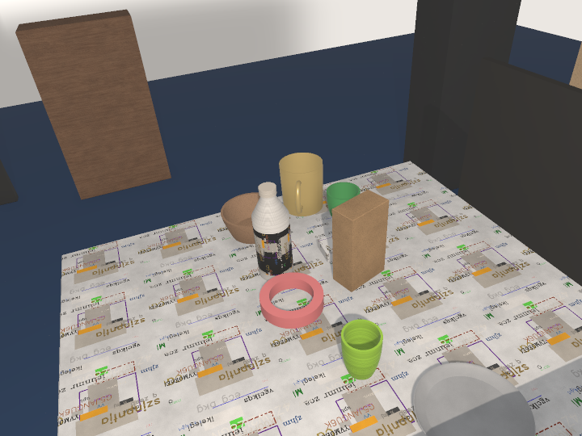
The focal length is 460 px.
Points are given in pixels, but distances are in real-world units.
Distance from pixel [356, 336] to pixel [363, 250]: 6.2 inches
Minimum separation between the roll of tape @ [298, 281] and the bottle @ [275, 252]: 0.3 inches
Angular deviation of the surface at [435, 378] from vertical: 64°
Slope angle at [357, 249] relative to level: 90°
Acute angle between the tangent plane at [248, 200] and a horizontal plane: 76°
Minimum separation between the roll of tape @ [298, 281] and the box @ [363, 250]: 1.5 inches
